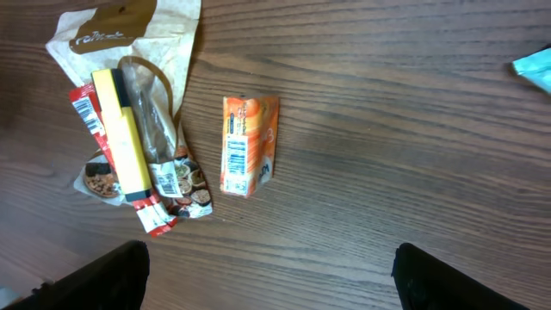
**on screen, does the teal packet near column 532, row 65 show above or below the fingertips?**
above

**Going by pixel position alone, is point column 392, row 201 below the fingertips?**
no

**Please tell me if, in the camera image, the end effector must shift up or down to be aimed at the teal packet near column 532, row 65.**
up

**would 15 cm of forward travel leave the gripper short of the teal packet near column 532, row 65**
no

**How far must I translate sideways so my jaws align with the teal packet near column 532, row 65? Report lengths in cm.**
right: 14.9 cm

